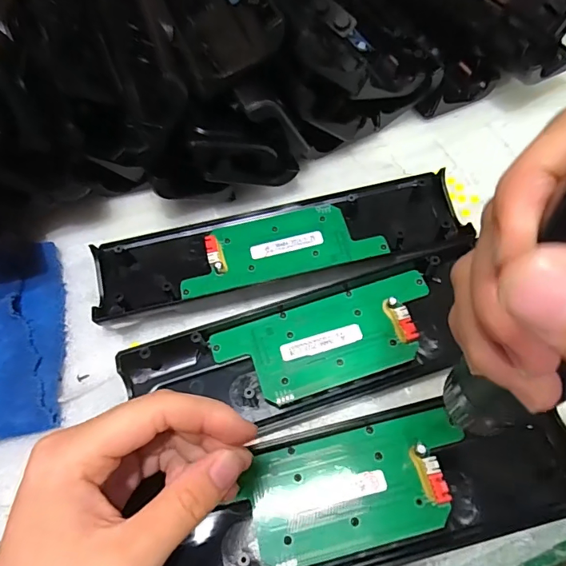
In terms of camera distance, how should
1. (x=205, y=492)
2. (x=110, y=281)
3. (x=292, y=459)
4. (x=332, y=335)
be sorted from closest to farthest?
1. (x=205, y=492)
2. (x=292, y=459)
3. (x=332, y=335)
4. (x=110, y=281)

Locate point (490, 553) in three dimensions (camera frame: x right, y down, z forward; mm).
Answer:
(104, 135, 225)

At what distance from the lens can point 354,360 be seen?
264 mm

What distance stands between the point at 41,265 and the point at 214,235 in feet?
0.40

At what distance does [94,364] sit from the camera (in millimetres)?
285

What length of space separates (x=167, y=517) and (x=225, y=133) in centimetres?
23.0

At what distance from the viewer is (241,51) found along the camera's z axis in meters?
0.29

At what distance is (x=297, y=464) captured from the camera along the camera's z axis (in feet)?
0.78

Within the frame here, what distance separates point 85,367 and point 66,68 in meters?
0.20

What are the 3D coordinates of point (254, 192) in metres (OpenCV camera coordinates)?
(-0.022, -0.069, 0.344)

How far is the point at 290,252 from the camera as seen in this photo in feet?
0.99

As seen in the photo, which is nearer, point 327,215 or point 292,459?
point 292,459

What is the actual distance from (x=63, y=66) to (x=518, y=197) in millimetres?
304

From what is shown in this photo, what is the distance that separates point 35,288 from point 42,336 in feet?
0.12

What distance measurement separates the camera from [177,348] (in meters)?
0.28

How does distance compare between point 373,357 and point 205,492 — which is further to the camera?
point 373,357

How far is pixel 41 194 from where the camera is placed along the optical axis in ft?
0.98

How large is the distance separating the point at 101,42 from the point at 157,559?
0.33 meters

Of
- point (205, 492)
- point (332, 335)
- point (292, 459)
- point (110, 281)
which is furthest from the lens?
point (110, 281)

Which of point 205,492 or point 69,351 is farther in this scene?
point 69,351

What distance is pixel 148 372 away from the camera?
0.27 m

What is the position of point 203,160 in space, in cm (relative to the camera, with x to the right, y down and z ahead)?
(-5.2, -8.0, 29.5)

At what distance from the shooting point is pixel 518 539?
227mm
